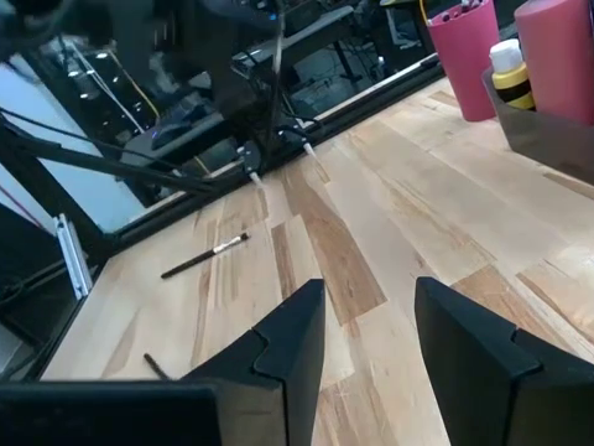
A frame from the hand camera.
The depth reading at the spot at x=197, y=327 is 0.432 metres.
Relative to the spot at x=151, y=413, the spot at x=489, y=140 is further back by 0.408 metres.
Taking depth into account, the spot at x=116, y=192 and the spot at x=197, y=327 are 3.328 metres apart.
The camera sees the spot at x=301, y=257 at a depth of 0.441 metres.
